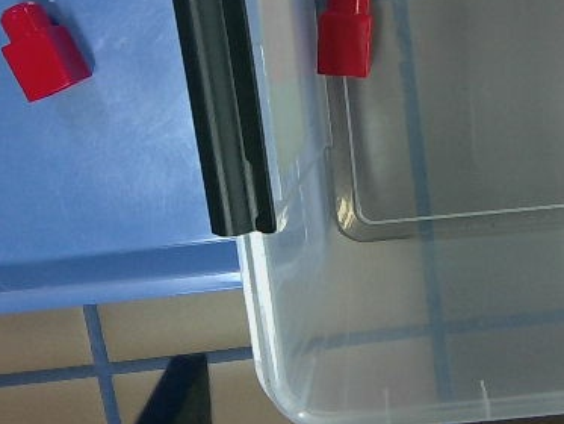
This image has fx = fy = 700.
[INFO] TCP lateral offset to the blue tray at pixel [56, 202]: 22 cm to the left
[INFO] the blue tray distance along gripper axis: 30 cm
